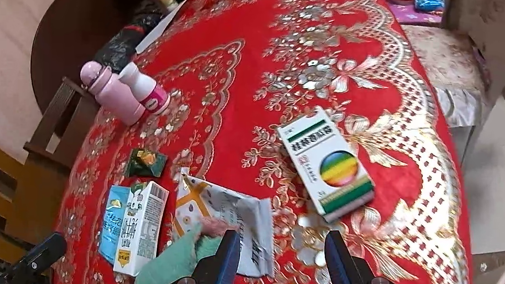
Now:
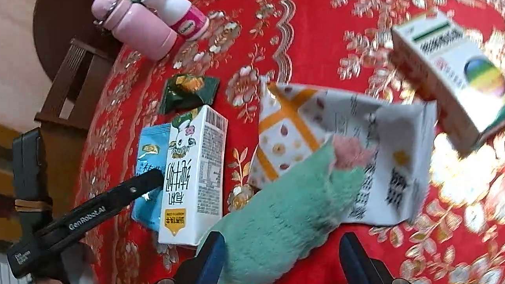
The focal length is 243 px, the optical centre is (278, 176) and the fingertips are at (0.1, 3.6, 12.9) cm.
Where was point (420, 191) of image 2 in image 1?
[269, 257]
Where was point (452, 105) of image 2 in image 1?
[308, 192]
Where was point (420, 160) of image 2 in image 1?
[264, 236]
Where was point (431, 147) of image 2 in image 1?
[274, 227]
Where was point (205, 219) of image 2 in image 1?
[141, 260]
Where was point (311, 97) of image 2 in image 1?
[204, 188]
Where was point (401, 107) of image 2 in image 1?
[248, 201]
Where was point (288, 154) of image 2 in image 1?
[192, 223]
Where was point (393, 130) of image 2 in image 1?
[246, 215]
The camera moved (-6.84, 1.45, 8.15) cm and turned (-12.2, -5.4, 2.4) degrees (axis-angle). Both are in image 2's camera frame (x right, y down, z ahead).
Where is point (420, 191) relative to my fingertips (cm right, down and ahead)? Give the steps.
Same point in image 1: (269, 257)
Lens distortion: too large to triangulate
Depth ≈ 12.0 cm
Right of the camera ≈ 8.1 cm
Down from the camera ≈ 0.8 cm
Offset = (right, down, depth) − fingertips = (8.1, 0.8, 12.0) − (0.1, 3.6, 12.9) = (8.0, -2.8, -0.9) cm
Is that point where the fingertips would close? no
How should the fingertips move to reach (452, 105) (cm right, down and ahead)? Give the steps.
Same point in image 1: (308, 192)
Lens distortion: too large to triangulate
Depth ≈ 12.2 cm
Right of the camera ≈ 11.3 cm
Down from the camera ≈ -4.7 cm
Offset = (right, down, depth) − fingertips = (11.3, -4.7, 12.2) − (0.1, 3.6, 12.9) = (11.2, -8.3, -0.7) cm
Is that point where the fingertips would close? no
